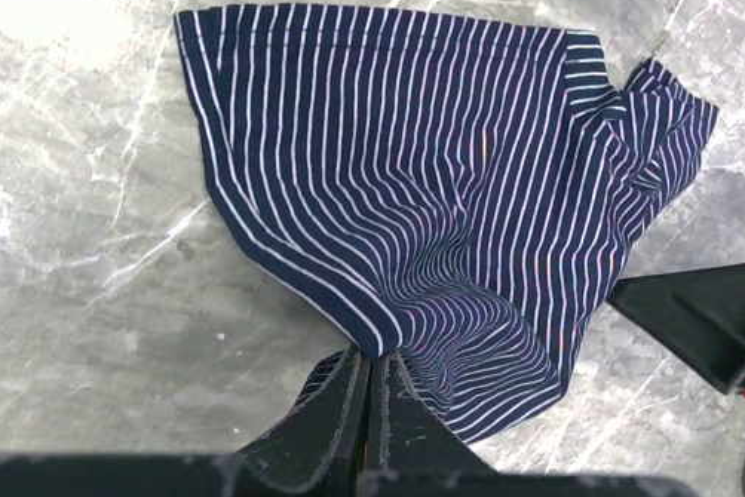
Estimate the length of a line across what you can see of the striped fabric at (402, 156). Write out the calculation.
Actual span ≈ 23.4 cm
Opposite edges: (177, 22), (613, 282)
Span in the image = √((613 - 177)² + (282 - 22)²) = 508 px
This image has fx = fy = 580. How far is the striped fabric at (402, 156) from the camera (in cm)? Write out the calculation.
Depth = focal length × actual span / span in the image = 580 × 23.4 / 508 = 26.7 cm
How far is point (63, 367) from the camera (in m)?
0.214
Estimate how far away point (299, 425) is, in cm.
9.2
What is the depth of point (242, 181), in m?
0.223
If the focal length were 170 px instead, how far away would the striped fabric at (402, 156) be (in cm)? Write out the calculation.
Depth = focal length × actual span / span in the image = 170 × 23.4 / 508 = 7.8 cm
